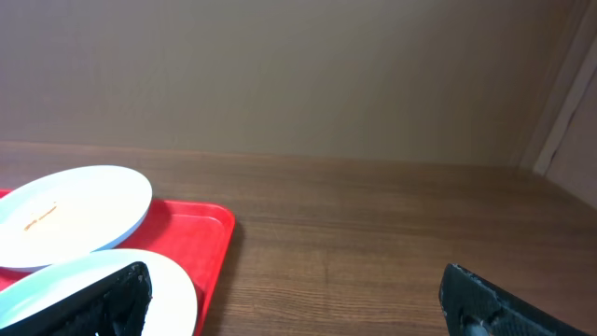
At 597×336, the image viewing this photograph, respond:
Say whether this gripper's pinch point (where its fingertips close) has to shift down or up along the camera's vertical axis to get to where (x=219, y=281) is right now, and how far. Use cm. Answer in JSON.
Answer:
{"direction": "down", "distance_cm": 8.6}

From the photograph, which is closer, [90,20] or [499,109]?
[90,20]

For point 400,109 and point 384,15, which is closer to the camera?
point 384,15

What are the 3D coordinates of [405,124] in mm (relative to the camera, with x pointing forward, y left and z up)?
(599, -217, 84)

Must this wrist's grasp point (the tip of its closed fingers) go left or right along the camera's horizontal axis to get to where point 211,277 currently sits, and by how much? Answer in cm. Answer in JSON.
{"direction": "left", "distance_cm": 8.8}

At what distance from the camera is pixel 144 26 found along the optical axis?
0.523 meters

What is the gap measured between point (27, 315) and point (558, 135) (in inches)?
33.09

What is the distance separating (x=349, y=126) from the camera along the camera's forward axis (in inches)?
23.69

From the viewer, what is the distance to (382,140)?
2.016ft

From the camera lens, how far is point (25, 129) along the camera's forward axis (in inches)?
23.91

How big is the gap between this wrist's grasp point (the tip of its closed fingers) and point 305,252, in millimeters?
282

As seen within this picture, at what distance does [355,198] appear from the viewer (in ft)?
1.598

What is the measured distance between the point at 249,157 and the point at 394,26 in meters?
0.354

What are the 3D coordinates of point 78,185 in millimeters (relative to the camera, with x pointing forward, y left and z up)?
(426, 308, -26)

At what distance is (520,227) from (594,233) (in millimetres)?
105

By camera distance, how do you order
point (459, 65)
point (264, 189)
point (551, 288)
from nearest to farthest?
point (551, 288)
point (264, 189)
point (459, 65)

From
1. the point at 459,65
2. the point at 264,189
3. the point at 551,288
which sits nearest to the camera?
the point at 551,288

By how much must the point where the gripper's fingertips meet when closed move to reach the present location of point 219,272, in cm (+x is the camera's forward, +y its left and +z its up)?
(23.6, 8.3, -8.0)

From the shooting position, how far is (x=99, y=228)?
372 millimetres

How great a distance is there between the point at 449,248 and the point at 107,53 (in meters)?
0.641

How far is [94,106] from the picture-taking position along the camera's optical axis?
0.587 metres

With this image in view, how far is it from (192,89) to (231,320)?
0.433 m

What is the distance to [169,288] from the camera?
0.288 m

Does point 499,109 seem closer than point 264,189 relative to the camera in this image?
No

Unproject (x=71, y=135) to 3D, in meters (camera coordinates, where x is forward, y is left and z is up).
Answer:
(0.614, 0.459, 0.063)

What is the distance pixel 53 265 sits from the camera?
11.47 inches

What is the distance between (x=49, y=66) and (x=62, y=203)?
31.1cm
